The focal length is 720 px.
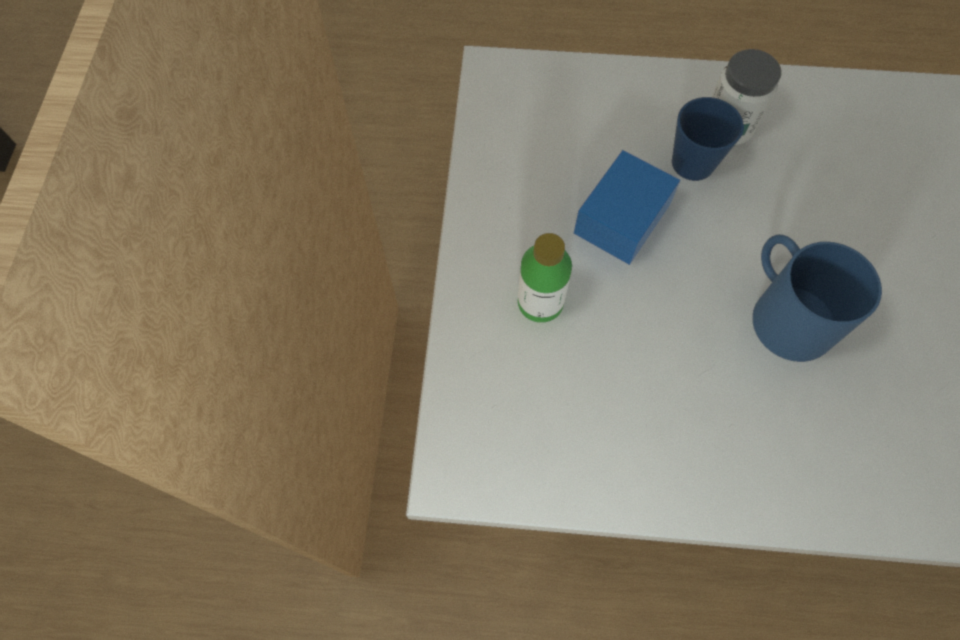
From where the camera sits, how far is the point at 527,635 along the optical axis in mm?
1497

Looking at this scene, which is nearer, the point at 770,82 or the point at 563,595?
the point at 770,82

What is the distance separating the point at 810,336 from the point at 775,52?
1.70 meters

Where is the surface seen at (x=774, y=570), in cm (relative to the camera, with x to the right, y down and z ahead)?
(62.8, 53.4, 154.5)

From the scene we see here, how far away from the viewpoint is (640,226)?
79.4cm

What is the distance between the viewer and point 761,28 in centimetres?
216.0

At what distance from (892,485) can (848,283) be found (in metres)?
0.21

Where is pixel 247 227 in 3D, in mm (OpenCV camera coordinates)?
(-241, -96, 751)

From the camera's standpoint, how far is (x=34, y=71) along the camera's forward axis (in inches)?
83.27

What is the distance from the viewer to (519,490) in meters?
0.73

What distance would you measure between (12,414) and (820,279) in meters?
0.74

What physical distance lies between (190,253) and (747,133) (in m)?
0.65

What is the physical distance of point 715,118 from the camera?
0.85 metres

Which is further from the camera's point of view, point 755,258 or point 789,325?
point 755,258

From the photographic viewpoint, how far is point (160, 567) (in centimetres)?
155.7

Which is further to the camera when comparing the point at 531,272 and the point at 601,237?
the point at 601,237

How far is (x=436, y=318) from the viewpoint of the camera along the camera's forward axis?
2.652 ft
